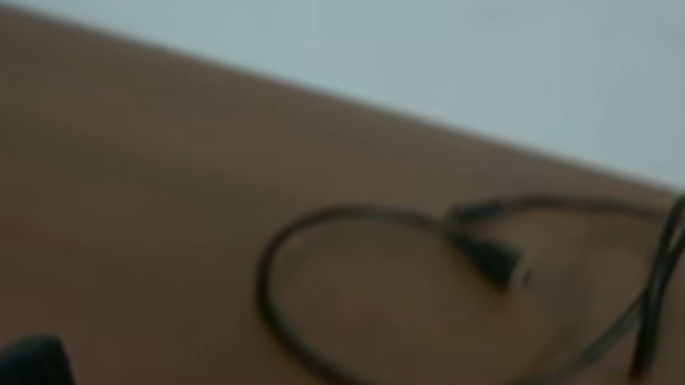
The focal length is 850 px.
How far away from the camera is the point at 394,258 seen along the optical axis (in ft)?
1.659

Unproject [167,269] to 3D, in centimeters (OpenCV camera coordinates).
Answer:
(-8.8, 3.9, 47.3)

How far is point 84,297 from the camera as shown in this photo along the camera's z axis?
44.6 centimetres

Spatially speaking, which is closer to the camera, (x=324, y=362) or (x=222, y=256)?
(x=324, y=362)

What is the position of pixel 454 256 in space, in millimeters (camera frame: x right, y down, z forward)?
(69, 38, 516)

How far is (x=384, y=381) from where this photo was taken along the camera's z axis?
41.8 centimetres

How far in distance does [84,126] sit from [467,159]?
262 mm

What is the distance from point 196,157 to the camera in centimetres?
57.4

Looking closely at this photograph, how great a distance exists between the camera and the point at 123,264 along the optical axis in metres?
0.473

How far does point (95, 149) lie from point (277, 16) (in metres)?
0.180

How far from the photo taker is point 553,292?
1.628ft

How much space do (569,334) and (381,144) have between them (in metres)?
0.220

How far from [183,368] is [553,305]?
0.204 meters

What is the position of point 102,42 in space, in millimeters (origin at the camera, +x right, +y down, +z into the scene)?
(-187, -121, 708)

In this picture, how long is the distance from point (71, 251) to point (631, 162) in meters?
0.392

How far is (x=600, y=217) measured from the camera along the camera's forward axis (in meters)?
0.578

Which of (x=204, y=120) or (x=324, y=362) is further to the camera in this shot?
(x=204, y=120)

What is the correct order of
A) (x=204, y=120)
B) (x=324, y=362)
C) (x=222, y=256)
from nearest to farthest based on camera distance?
(x=324, y=362), (x=222, y=256), (x=204, y=120)

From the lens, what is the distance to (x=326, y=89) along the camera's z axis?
0.683 meters

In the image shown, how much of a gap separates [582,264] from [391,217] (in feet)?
0.404

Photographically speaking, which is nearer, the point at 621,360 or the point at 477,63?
the point at 621,360

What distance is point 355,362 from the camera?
1.400 feet

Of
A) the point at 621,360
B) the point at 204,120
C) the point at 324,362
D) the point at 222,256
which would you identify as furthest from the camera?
the point at 204,120
